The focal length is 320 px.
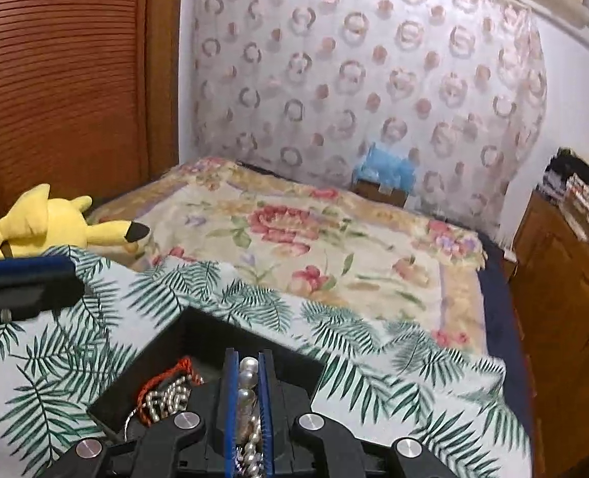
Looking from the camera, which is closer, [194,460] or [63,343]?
[194,460]

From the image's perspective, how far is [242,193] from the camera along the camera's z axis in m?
1.286

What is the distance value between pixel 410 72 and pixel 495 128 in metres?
0.593

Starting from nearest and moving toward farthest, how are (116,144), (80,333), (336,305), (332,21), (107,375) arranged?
1. (107,375)
2. (80,333)
3. (336,305)
4. (116,144)
5. (332,21)

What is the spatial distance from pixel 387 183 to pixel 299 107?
28.61 inches

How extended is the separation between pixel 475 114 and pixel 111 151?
190.5cm

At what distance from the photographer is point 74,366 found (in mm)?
231

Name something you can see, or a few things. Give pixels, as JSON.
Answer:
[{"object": "pearl strand", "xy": [248, 400]}]

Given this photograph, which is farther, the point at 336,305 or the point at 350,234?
the point at 350,234

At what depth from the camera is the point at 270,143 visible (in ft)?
6.840

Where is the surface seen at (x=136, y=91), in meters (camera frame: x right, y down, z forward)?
(-0.617, -0.639, 1.086)

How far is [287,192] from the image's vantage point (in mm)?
1338

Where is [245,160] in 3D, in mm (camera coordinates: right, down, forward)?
(-333, -569, 2199)

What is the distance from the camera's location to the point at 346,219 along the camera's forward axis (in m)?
1.198

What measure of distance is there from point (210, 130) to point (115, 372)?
2186mm

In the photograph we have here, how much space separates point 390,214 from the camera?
1.277 meters

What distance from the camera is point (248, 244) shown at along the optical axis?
0.963 meters

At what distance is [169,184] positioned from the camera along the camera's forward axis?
1.198 metres
